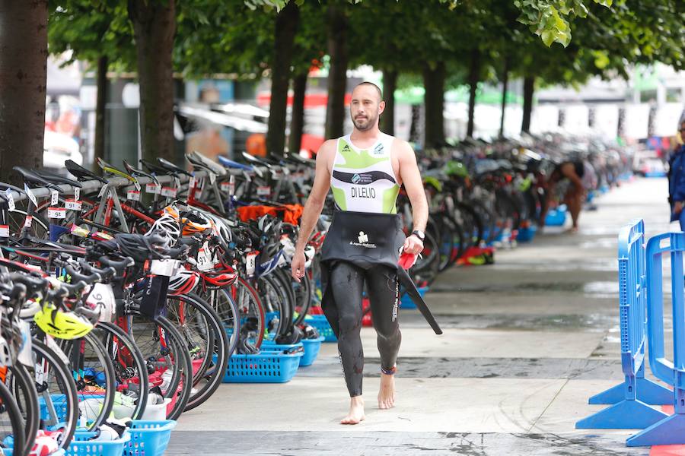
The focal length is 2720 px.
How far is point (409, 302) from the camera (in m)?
24.484
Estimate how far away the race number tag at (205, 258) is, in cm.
1471.9
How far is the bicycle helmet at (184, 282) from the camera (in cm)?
1374.2
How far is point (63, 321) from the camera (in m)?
10.656
